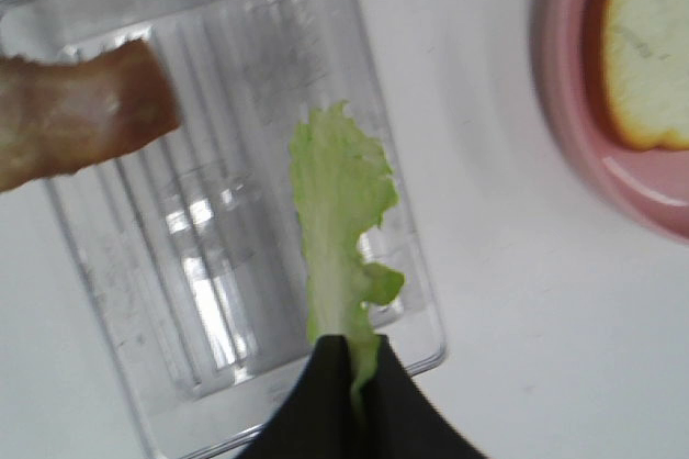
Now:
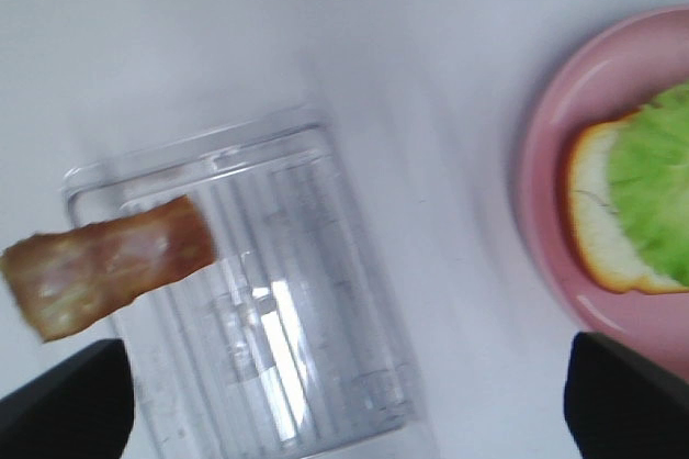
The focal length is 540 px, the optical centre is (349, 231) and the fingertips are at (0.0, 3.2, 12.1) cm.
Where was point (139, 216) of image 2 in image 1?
[82, 66]
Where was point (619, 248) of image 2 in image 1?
[649, 97]
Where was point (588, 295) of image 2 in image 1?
[614, 157]
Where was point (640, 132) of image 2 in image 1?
out of view
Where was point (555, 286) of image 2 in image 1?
[589, 149]
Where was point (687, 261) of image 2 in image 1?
out of view
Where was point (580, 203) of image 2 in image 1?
[614, 43]
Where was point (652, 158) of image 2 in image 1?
out of view
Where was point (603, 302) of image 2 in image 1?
[633, 164]
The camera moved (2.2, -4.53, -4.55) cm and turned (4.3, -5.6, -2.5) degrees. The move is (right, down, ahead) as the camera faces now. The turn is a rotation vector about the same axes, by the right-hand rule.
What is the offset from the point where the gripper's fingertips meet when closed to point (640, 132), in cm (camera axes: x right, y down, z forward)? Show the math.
In image 1: out of view, so can't triangulate
Estimated depth ≈ 29.0 cm
Right of the camera ≈ 15.4 cm
Down from the camera ≈ -5.3 cm
From the fingertips = (right, down, depth) - fingertips = (15.4, -5.3, 29.0) - (0.0, 3.2, 12.1) = (15.4, -8.5, 16.9) cm
Would closing now pinch that exact spot? no
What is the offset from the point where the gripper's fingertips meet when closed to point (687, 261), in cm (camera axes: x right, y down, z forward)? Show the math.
In image 1: out of view, so can't triangulate
Estimated depth ≈ 29.5 cm
Right of the camera ≈ 18.2 cm
Down from the camera ≈ 1.6 cm
From the fingertips = (right, down, depth) - fingertips = (18.2, 1.6, 29.5) - (0.0, 3.2, 12.1) = (18.2, -1.6, 17.4) cm
Would closing now pinch that exact spot? no
